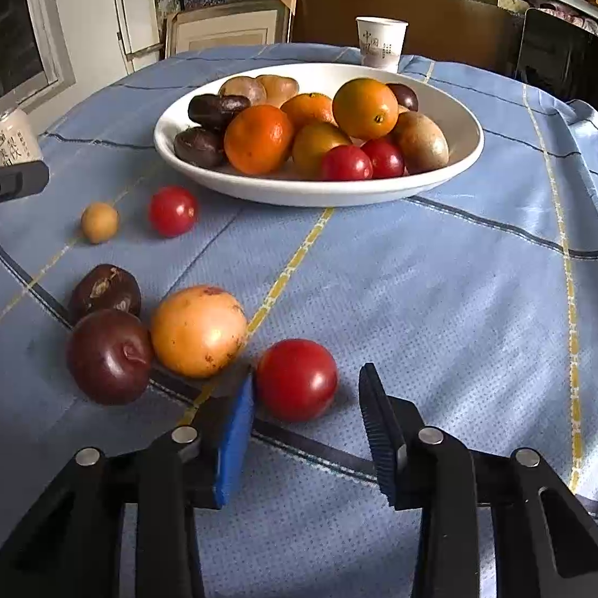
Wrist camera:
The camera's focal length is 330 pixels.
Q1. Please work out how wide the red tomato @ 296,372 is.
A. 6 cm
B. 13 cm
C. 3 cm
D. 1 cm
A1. C

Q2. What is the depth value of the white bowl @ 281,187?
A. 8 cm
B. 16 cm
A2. B

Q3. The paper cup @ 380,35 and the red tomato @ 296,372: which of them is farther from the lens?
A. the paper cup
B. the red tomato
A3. A

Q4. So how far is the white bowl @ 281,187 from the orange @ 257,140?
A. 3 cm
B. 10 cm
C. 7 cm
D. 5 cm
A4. D

